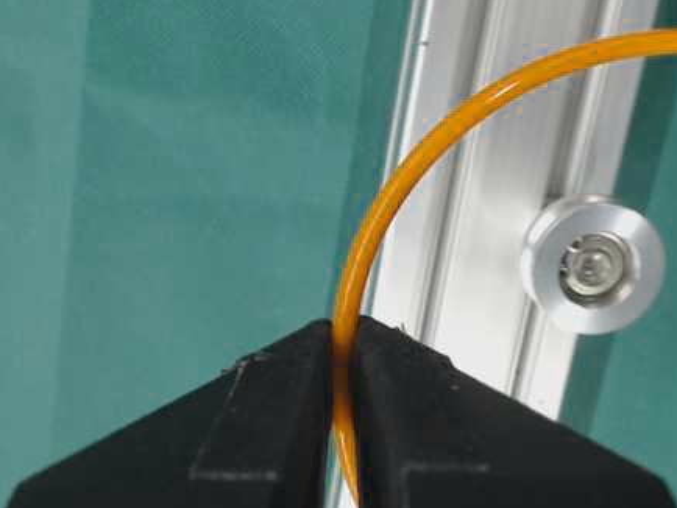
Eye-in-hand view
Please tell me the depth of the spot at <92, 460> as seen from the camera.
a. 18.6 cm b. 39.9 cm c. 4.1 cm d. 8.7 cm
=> d
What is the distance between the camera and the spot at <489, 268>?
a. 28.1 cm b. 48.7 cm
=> a
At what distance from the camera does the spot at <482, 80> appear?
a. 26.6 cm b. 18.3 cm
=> a
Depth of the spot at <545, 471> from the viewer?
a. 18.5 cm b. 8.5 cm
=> b
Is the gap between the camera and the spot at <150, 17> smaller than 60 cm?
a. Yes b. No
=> a
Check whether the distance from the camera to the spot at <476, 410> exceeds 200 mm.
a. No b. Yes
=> a
